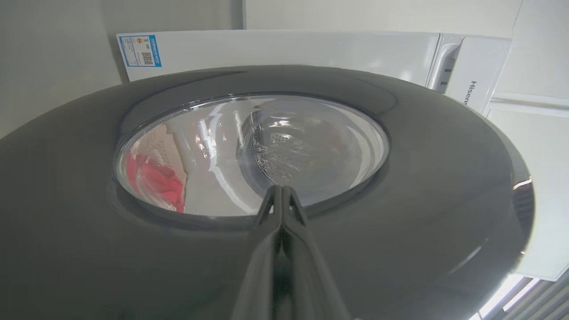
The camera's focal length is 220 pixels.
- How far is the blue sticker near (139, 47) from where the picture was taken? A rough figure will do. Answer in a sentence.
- The blue sticker near (139, 47) has a depth from the camera of 45 cm.
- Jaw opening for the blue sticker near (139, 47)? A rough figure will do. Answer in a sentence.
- The physical width of the blue sticker near (139, 47) comes out to 6 cm.
